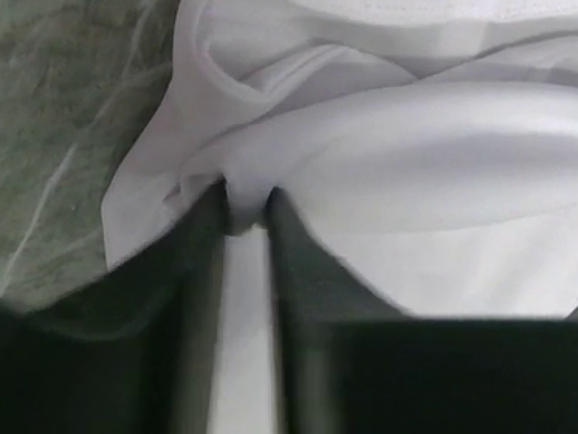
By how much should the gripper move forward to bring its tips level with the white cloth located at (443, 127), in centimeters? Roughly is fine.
4 cm from the fingertips.

